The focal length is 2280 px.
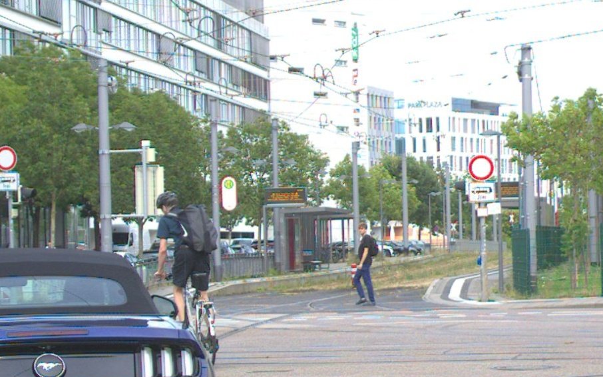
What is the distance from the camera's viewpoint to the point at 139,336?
10943 mm

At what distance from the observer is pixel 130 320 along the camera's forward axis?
11.4 meters

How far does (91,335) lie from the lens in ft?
35.8

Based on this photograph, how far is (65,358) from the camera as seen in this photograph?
1081 centimetres

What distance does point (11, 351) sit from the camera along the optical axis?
1074 cm

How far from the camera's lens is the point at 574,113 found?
55.8 m

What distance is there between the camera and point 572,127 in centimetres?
5675

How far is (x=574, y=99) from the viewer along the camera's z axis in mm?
57252
